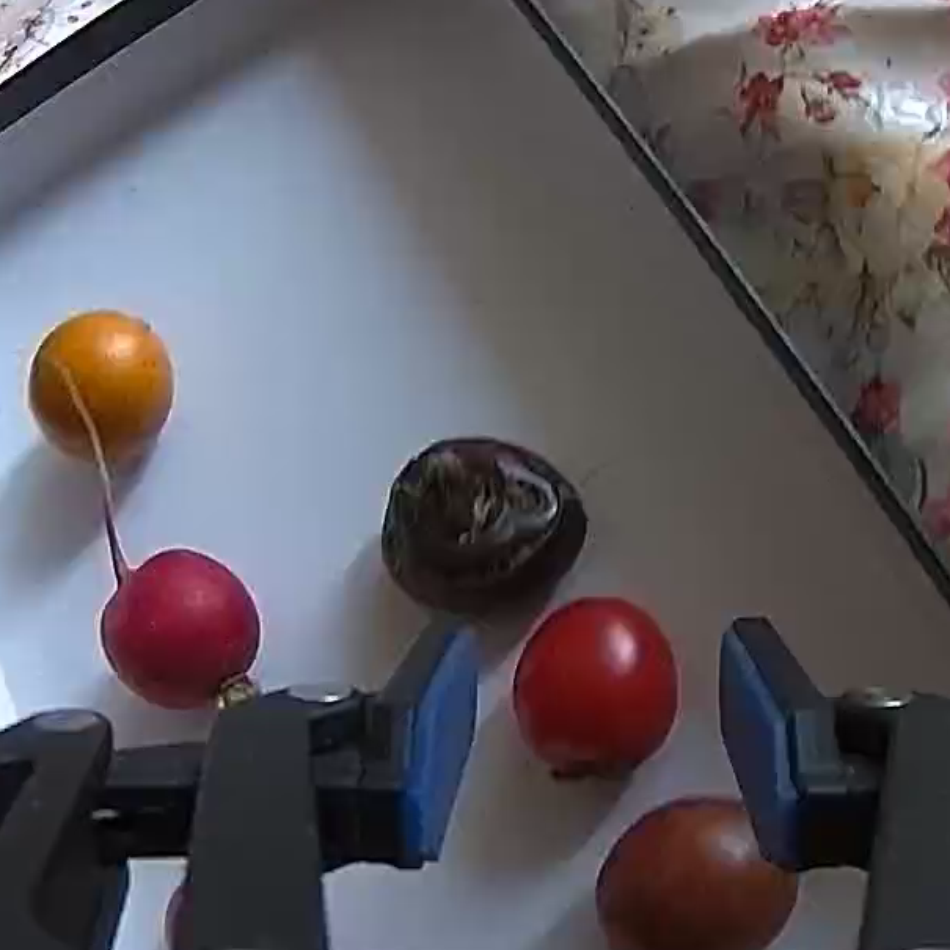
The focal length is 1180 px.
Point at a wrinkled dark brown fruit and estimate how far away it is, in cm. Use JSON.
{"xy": [485, 526], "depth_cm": 24.5}
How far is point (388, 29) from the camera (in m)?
0.328
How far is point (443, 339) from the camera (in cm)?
28.6
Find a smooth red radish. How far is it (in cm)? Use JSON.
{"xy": [182, 628], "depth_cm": 23.9}
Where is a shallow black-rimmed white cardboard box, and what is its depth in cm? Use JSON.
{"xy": [321, 146], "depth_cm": 31.7}
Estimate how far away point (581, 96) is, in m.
0.281
